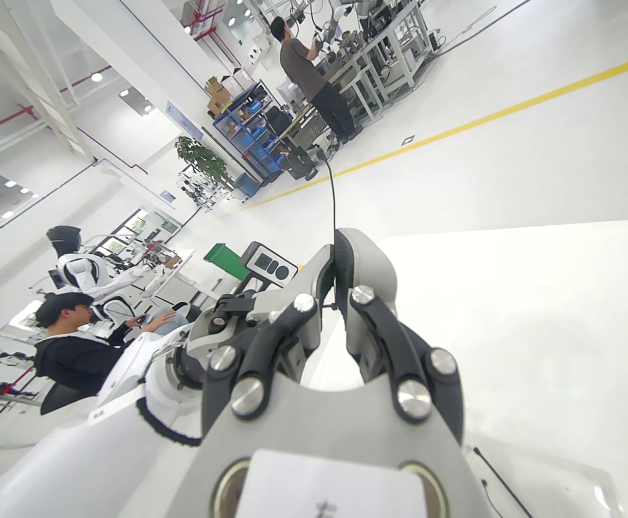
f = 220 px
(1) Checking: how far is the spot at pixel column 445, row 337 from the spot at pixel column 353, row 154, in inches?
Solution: Straight line: 123.8 inches.
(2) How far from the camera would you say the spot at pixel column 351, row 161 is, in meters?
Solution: Somewhere near 3.012 meters.
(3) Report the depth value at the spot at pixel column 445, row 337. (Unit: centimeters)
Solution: Roughly 30.3 centimeters.
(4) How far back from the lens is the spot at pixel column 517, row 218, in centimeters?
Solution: About 116.6 centimeters from the camera.
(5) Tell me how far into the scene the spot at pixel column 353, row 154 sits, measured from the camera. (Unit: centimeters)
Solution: It's 311.9 centimeters away.
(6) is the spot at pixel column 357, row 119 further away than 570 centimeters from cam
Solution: nope
